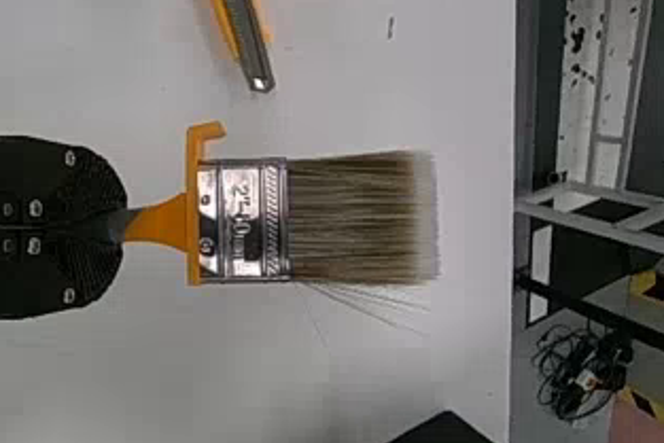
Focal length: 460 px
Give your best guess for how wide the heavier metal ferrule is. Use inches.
1.3 inches
